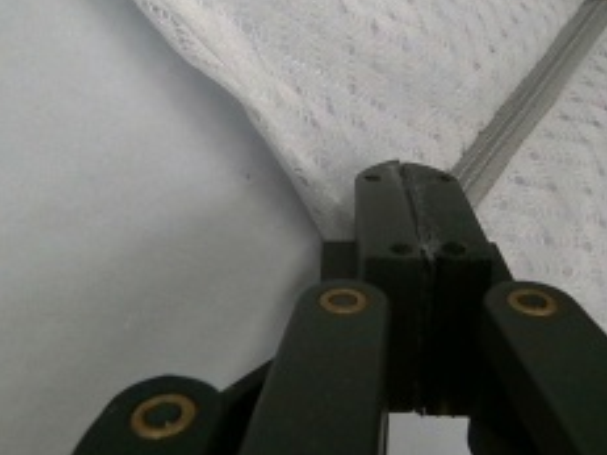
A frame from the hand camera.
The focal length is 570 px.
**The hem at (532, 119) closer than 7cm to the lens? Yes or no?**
no

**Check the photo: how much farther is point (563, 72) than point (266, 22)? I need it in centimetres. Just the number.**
3.7

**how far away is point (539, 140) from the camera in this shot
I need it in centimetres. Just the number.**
13.8

